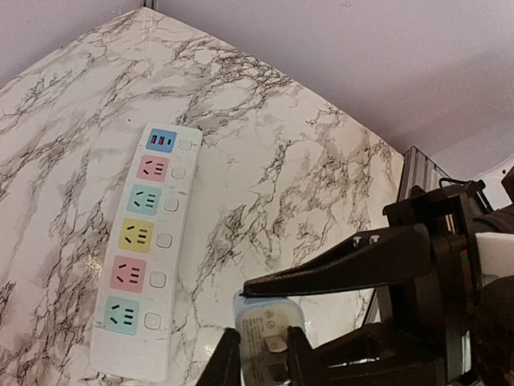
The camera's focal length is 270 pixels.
Operator: how much further forward from the fingertips to the white power strip @ [132, 321]
Measure in millimetres. Number only.
Robot: 89
Operator: right shift needed to reach the white power strip @ [132, 321]? Write 1 for yes and 0 for no.
Robot: 0
